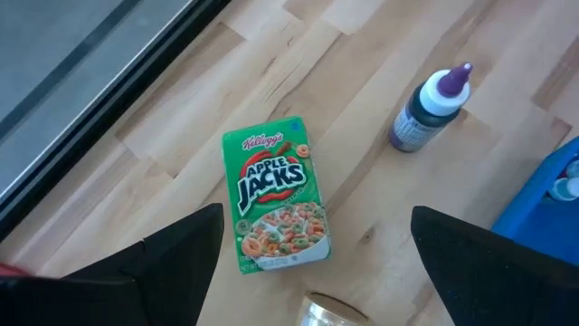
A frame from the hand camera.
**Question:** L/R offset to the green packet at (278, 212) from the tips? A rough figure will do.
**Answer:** My estimate is 0.02 m to the left.

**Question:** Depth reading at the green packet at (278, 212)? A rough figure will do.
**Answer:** Its depth is about 0.23 m.

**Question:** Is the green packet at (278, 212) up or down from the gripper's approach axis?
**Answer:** It's down in the gripper's frame.

